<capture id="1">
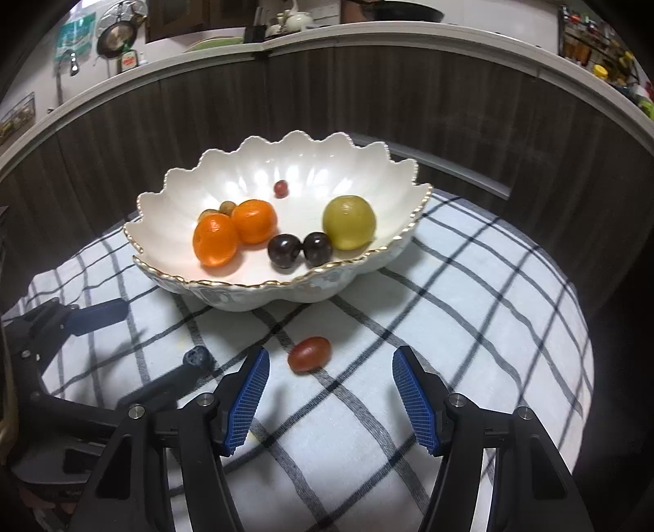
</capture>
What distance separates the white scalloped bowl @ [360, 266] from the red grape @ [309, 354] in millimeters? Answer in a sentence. The white scalloped bowl @ [360, 266] and the red grape @ [309, 354] sit about 61mm from each other.
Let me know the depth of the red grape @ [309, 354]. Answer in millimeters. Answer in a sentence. Relative to the camera, the red grape @ [309, 354] sits at a depth of 149mm.
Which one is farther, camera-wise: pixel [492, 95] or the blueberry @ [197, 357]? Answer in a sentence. Of pixel [492, 95] and the blueberry @ [197, 357], the one sitting further away is pixel [492, 95].
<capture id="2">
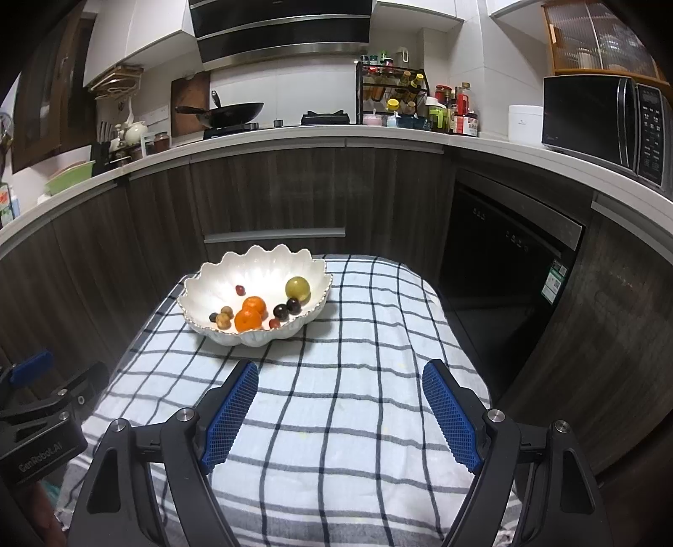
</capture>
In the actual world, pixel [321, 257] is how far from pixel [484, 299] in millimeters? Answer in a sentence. Taking depth into account, pixel [321, 257] and pixel [484, 299] are 493mm apart.
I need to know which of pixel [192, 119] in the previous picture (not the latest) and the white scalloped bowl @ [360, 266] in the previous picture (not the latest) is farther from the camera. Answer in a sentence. Between pixel [192, 119] in the previous picture (not the latest) and the white scalloped bowl @ [360, 266] in the previous picture (not the latest), the greater distance from the camera belongs to pixel [192, 119] in the previous picture (not the latest).
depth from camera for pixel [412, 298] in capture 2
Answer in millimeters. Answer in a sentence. Pixel [412, 298] in capture 2 has a depth from the camera of 495mm.
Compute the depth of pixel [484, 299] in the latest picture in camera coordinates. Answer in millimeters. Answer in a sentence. From where the picture was taken, pixel [484, 299] in the latest picture is about 690mm away.
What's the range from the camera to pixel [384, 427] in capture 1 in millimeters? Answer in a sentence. By my estimate, pixel [384, 427] in capture 1 is 125mm from the camera.
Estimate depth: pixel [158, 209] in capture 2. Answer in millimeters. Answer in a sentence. From where the picture was taken, pixel [158, 209] in capture 2 is about 857mm away.
